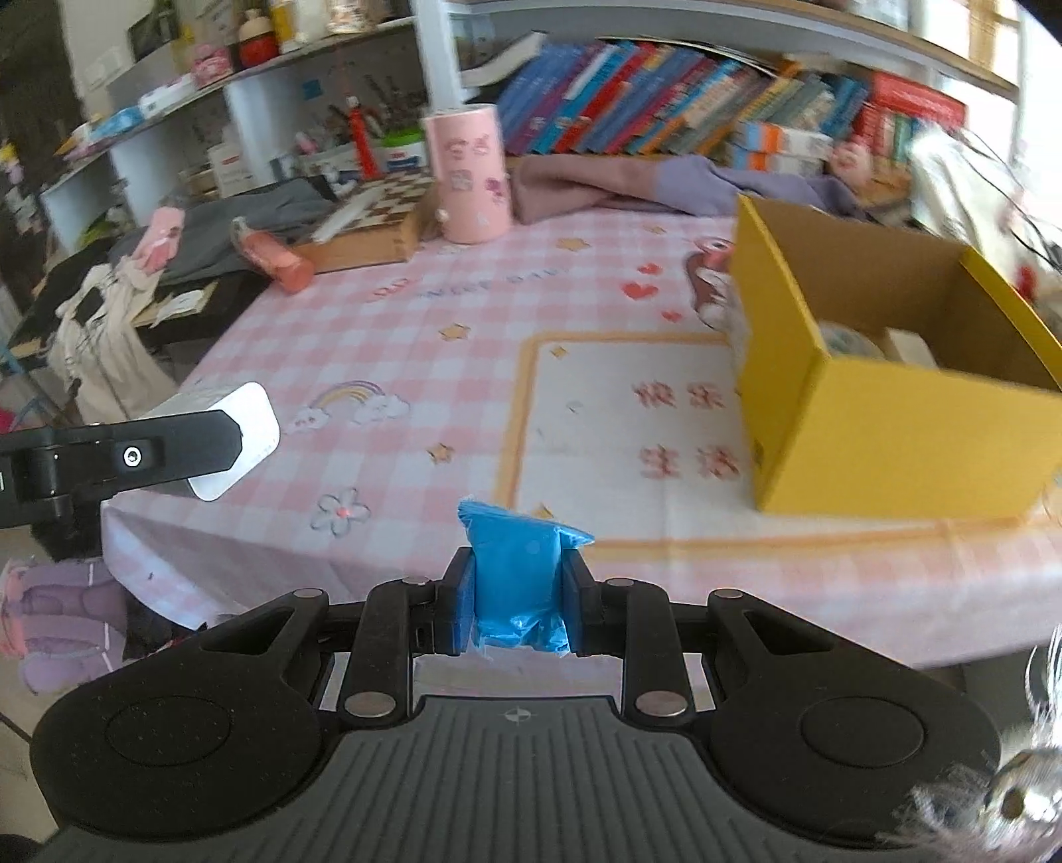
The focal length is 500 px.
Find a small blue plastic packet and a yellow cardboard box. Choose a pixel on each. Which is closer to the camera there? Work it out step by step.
Small blue plastic packet: at (518, 549), depth ≈ 12.3 cm
Yellow cardboard box: at (846, 435), depth ≈ 20.3 cm
Depths: 12.3 < 20.3
Answer: small blue plastic packet
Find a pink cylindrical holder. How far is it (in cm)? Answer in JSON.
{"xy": [466, 148], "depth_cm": 46.2}
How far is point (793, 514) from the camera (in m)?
0.255
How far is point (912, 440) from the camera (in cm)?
19.3
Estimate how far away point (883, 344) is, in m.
0.342
